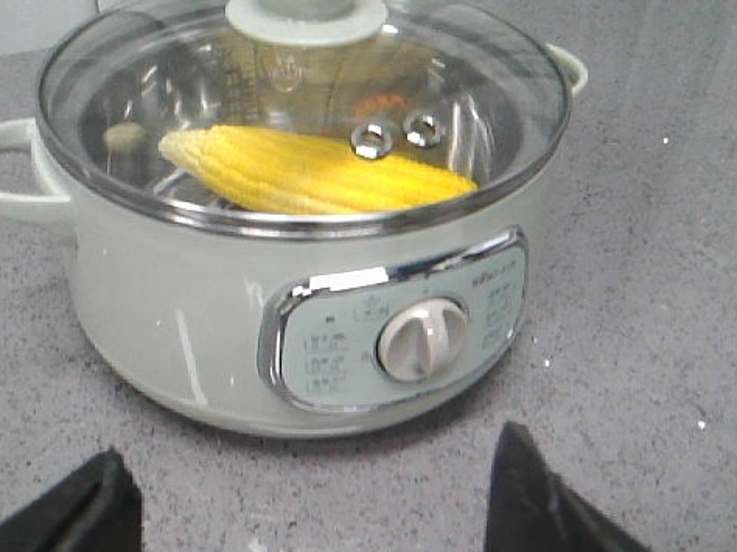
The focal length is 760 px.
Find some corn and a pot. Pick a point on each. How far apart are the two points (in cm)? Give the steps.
Corn: pixel (266, 170), depth ~ 38.8 cm
Pot: pixel (308, 325), depth ~ 29.1 cm
Offset in the image plane ~ 8.4 cm
Depth offset = 38.8 - 29.1 = 9.7 cm
Total distance = sqrt(offset in the image plane**2 + depth offset**2) = sqrt(8.4**2 + 9.7**2) = 12.8 cm
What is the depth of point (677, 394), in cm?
39.6
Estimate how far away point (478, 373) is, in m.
0.357
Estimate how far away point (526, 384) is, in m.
0.399
